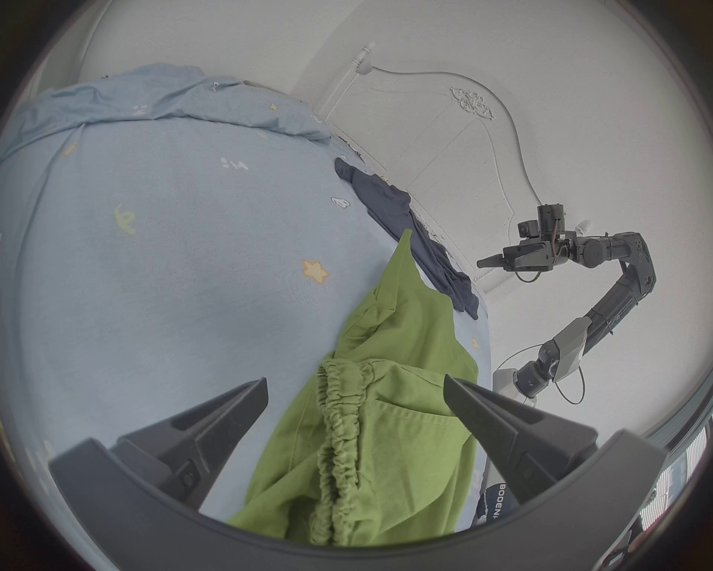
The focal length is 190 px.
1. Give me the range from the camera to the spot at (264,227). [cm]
about 22.9 centimeters
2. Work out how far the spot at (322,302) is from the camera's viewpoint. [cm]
about 22.1 centimeters
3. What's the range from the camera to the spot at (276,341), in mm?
about 162 millimeters
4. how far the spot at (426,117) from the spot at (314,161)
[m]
about 0.624 meters
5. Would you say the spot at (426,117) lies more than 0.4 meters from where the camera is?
yes
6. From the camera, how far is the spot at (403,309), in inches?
about 9.5 inches
